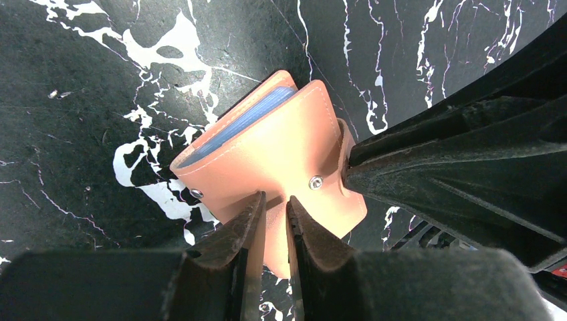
Operator: Compute the distance between the fingertips and the card holder seen at <278, 143>. Use cm. Number only.
Robot: 3.0
